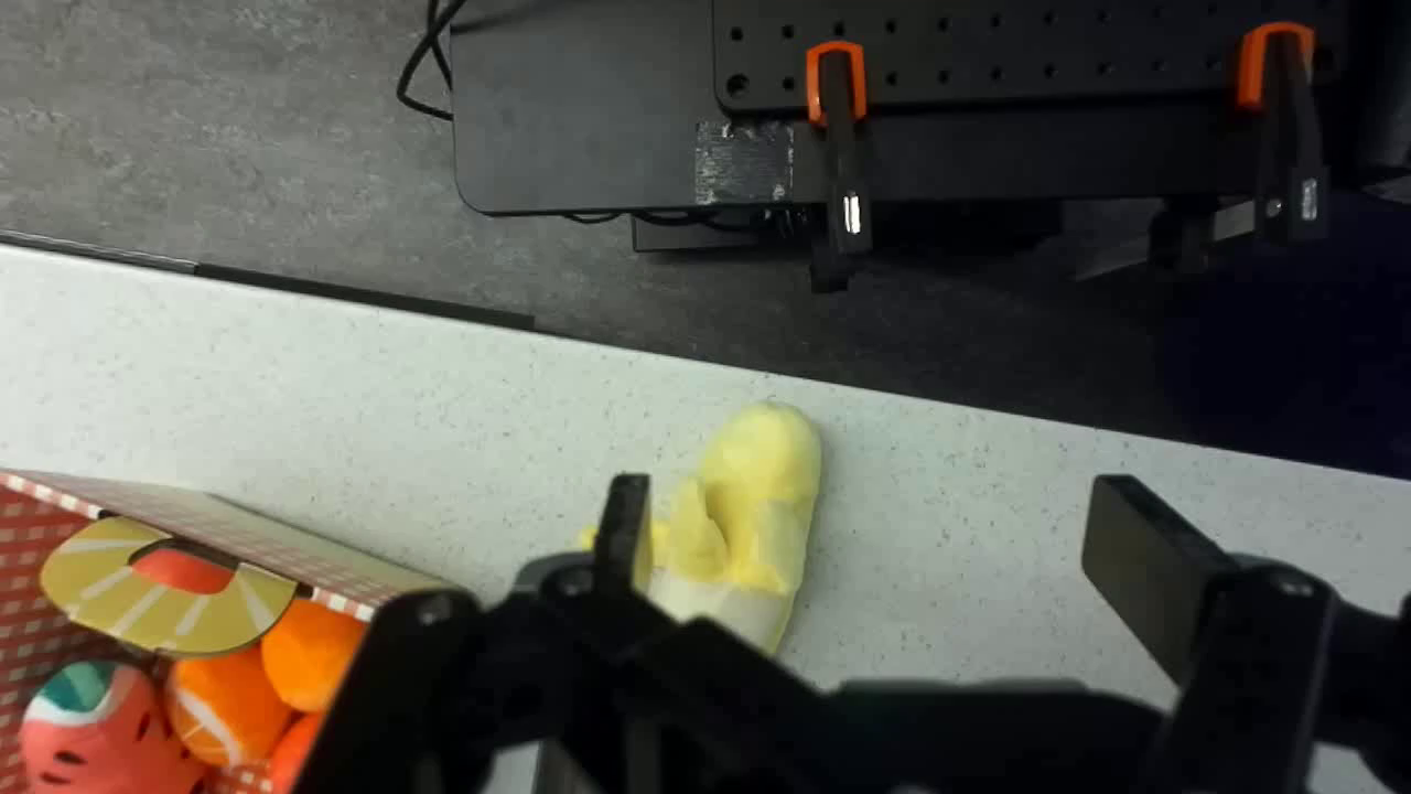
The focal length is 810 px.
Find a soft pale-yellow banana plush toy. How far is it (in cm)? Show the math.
Position in the image: (732, 533)
Edge pixels: (675, 493), (806, 539)
Span in the image = √((806 − 675)² + (539 − 493)²) = 139 px
True span ≈ 5.6 cm
Depth = focal length × true span ÷ span in the image = 810 × 5.6 ÷ 139 = 32.6 cm
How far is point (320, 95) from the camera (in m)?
1.408
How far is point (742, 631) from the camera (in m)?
0.331
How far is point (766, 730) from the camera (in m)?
0.081
